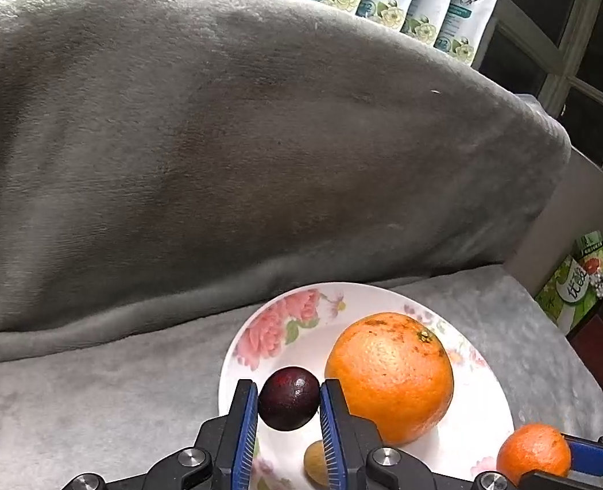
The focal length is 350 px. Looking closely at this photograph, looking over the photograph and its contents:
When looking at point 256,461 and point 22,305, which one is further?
point 22,305

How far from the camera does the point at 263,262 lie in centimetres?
23.4

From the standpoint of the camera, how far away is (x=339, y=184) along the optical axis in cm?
21.2

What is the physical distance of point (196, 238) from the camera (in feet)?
0.61

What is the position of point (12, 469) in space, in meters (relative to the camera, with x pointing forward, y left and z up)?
(0.102, 0.144, -0.103)

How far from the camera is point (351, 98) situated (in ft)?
0.58

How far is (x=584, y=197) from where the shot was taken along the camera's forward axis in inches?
17.90

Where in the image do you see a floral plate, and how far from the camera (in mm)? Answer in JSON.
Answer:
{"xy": [486, 436], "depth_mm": 170}

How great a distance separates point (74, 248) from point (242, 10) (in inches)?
5.35

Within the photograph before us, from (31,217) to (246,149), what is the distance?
110 mm

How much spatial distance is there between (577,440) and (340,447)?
0.15 m

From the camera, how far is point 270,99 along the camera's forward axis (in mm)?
156

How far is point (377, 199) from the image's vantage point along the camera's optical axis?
238 millimetres

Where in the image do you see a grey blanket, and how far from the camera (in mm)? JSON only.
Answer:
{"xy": [66, 400], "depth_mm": 144}

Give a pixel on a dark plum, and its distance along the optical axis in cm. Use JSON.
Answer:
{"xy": [289, 398], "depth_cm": 10.6}

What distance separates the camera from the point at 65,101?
4.46 inches

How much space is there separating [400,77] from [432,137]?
0.06 metres

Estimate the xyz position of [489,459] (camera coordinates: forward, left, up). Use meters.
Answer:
(0.155, -0.112, -0.119)

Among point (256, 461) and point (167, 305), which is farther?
point (167, 305)

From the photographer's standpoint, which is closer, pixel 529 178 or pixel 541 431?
pixel 541 431
